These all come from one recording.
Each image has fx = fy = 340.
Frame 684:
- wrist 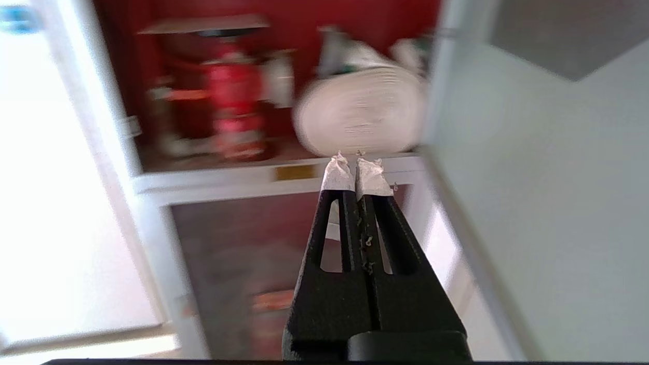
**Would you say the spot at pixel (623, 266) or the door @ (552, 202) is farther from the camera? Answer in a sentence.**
The door @ (552, 202) is the farther one.

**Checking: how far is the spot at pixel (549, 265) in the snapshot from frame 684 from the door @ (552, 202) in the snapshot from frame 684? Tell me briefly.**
Approximately 70 mm.

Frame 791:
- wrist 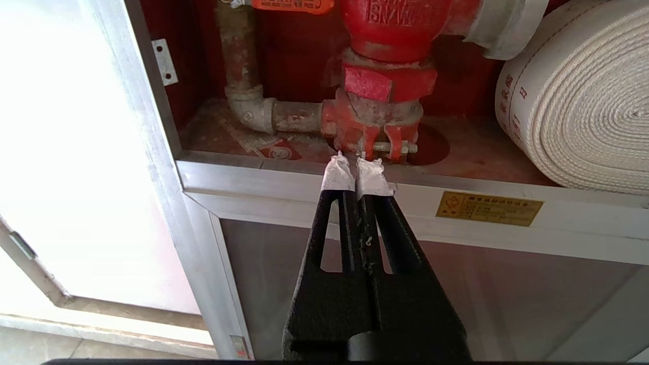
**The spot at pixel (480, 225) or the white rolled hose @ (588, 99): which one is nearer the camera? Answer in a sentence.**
The white rolled hose @ (588, 99) is nearer the lens.

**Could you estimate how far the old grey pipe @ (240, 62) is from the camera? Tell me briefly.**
Looks like 344 mm.

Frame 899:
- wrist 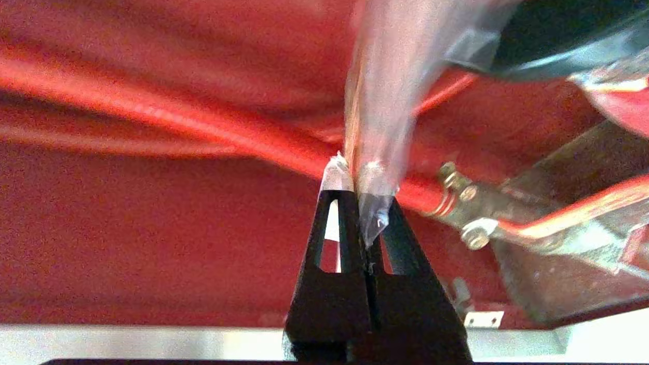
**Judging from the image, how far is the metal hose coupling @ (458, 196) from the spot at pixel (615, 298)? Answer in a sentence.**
It's about 178 mm.

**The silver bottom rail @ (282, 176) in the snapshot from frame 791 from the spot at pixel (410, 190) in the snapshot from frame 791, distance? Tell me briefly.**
Around 124 mm, point to point.

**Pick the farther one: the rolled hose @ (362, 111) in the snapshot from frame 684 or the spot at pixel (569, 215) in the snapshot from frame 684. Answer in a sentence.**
The rolled hose @ (362, 111) in the snapshot from frame 684 is the more distant one.

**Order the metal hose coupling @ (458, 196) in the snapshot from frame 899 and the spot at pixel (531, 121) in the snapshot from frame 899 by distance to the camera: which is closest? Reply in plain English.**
Closer: the metal hose coupling @ (458, 196) in the snapshot from frame 899

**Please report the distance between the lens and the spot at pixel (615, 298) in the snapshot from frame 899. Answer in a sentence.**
The spot at pixel (615, 298) in the snapshot from frame 899 sits about 267 mm away.

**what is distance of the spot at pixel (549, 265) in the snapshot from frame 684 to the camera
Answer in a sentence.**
The depth is 373 mm.

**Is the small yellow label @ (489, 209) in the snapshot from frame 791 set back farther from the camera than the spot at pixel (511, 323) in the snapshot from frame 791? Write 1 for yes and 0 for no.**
0

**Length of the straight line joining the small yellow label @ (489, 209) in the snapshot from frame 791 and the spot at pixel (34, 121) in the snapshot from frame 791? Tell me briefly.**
766 mm or so.

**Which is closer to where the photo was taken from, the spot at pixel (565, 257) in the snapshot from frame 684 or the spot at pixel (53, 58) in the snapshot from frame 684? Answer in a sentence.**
The spot at pixel (565, 257) in the snapshot from frame 684 is closest.

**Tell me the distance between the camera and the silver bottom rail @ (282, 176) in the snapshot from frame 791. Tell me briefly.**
Looks like 334 mm.

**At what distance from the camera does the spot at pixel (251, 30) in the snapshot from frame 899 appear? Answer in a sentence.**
Its depth is about 185 mm.

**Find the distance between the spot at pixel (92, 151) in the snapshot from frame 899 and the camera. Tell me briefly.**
Looks like 212 mm.

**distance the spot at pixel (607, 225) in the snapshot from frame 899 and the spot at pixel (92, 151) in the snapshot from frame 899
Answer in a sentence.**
I'd say 360 mm.

